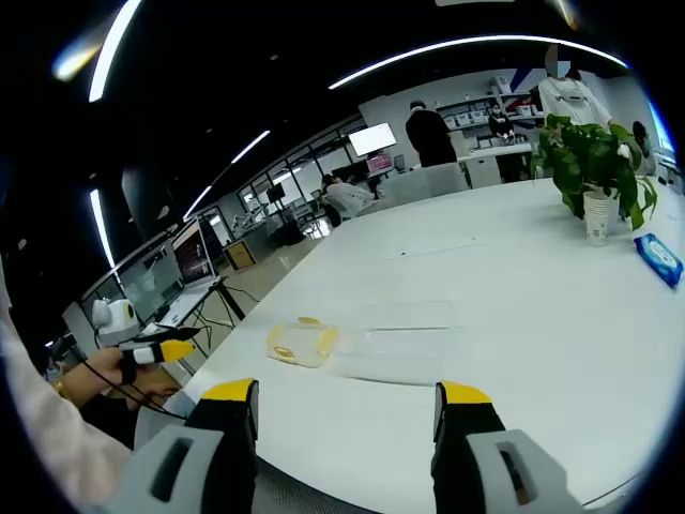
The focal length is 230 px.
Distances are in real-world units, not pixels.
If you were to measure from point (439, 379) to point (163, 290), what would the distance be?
6.006m

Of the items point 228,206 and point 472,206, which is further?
point 228,206

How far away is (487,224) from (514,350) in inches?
18.55

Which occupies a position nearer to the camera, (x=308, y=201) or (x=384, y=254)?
(x=384, y=254)

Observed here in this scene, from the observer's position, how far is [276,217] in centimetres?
490.5

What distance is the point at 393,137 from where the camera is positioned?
2.533 m

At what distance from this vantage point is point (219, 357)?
54.0 centimetres

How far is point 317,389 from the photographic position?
1.086ft

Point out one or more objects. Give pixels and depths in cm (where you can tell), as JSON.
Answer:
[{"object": "blue pack", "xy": [656, 257]}, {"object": "container", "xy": [303, 343], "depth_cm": 45.2}, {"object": "potted plant", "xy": [592, 171]}]

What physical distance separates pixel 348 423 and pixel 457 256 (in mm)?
440

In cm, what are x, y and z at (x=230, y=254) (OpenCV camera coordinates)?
(-259.6, -43.7, 467.2)

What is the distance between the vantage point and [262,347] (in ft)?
1.656

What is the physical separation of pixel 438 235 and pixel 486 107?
4392 millimetres

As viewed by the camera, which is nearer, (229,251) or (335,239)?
(335,239)

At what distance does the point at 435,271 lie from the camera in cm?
48.9

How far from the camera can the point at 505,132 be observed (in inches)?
97.08

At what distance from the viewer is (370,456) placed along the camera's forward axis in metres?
0.199

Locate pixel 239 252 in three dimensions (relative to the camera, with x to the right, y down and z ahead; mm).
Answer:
(-2281, -462, 4502)
